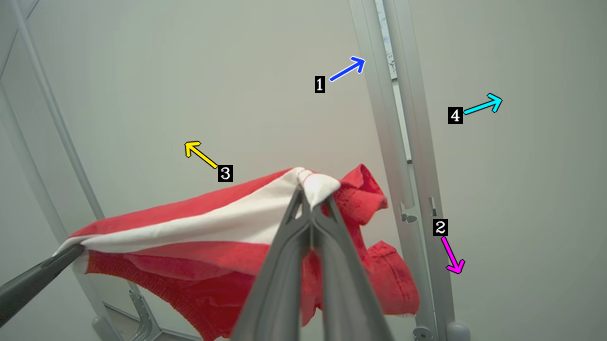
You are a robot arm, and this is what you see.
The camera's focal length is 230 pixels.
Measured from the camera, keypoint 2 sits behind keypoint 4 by 79 millimeters.
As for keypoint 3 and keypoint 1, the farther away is keypoint 3.
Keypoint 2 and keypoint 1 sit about 397 millimeters from each other.
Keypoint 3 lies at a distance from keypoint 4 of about 624 millimeters.
